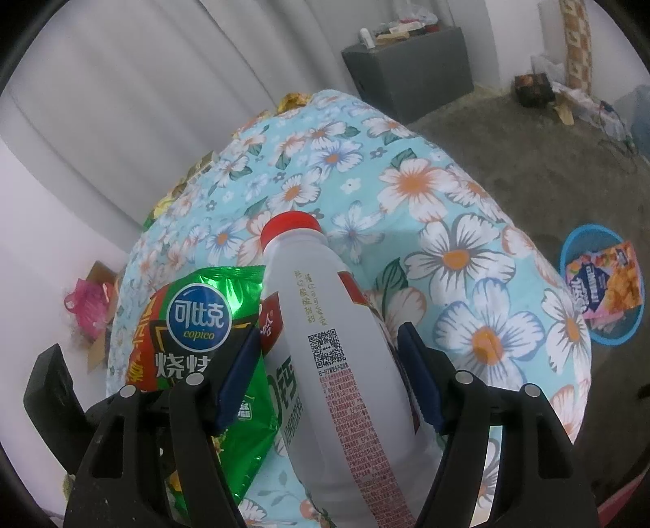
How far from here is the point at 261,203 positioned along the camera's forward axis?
0.241 metres

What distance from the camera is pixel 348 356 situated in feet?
0.267

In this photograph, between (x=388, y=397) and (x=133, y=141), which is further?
(x=133, y=141)

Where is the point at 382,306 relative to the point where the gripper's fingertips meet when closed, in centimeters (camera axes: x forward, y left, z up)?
(0.4, -2.7, 1.7)

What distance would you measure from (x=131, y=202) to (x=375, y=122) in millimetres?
1292

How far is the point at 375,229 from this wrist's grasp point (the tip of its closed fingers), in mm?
74

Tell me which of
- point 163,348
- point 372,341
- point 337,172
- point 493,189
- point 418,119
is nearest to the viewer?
point 372,341

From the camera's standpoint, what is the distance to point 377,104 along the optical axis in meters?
0.995

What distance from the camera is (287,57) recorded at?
72.5 centimetres

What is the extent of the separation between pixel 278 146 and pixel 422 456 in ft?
1.099

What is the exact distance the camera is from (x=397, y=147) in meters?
0.191

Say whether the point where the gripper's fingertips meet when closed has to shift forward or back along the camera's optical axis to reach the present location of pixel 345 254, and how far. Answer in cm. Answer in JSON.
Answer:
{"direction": "forward", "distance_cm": 3.2}

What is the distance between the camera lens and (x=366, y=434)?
0.064m

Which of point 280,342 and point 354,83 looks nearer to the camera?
point 280,342

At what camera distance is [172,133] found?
822 mm

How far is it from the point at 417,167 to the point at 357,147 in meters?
0.072

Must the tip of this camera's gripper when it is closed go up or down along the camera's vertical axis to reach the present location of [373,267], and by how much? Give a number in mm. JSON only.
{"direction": "up", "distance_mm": 38}

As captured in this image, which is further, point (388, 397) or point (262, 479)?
point (262, 479)

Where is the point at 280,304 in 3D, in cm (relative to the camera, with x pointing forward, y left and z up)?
(9.7, 1.9, -1.4)

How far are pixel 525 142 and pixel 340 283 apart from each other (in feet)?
3.504

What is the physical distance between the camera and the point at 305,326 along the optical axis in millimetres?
88

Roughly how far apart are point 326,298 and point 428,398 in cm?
5.2

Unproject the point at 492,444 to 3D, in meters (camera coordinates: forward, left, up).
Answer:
(0.076, -0.076, -0.082)

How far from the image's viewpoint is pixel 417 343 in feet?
0.285

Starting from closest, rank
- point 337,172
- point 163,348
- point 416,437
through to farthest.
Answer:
point 416,437 < point 163,348 < point 337,172

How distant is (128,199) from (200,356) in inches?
50.16

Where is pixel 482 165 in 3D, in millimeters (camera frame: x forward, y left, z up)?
(706, -531, 363)
